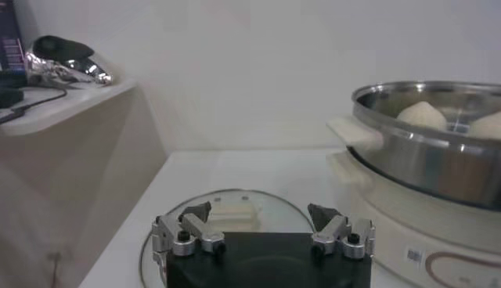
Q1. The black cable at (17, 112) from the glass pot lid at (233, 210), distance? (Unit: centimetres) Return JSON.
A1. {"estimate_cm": 37.1}

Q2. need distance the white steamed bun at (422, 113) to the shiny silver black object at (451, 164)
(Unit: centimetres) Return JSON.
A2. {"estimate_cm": 18.4}

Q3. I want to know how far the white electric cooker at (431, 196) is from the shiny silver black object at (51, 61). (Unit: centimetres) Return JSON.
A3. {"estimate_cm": 76.3}

